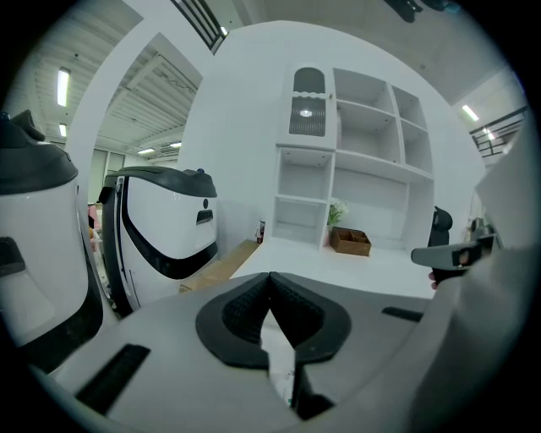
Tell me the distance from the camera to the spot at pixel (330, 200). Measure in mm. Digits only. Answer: 568
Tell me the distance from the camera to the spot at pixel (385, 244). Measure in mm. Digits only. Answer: 707
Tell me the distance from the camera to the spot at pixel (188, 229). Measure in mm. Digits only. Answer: 511
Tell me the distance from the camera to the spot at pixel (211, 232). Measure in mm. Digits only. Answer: 725
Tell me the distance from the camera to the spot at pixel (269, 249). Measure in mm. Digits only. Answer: 555
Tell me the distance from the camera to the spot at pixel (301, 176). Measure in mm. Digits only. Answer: 800
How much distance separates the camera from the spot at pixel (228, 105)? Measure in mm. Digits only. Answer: 862
